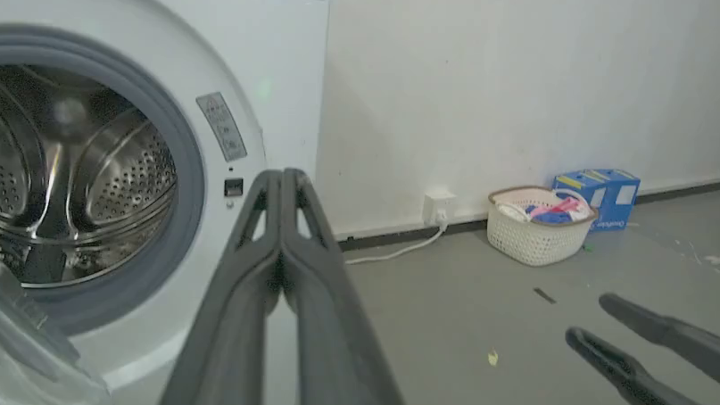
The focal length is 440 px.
### Need the closer of the spot at (x=632, y=18) and the spot at (x=142, y=10) to the camera. Tell me briefly.
Going with the spot at (x=142, y=10).

### what depth is the spot at (x=464, y=325) at
Round it. Tell me briefly.
About 1.11 m from the camera.

### Camera distance of the spot at (x=81, y=152)? Round it. Answer in a sentence.
It's 0.67 m away.

### From this vantage point, how far off is the spot at (x=576, y=272)? Round it. Answer in a sentence.
I'd say 1.38 m.

